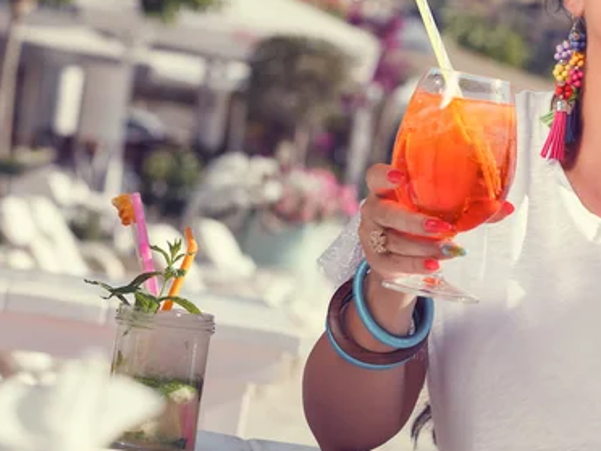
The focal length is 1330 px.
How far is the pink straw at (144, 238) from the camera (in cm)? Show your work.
Opposite edges: (133, 192), (153, 295)
True size ~ 13.8 cm
Size in pixels = sqrt((153 - 133)**2 + (295 - 192)**2) = 105 px
Distance from the camera = focal length * true size / size in pixels = 1330 * 13.8 / 105 = 174.8 cm
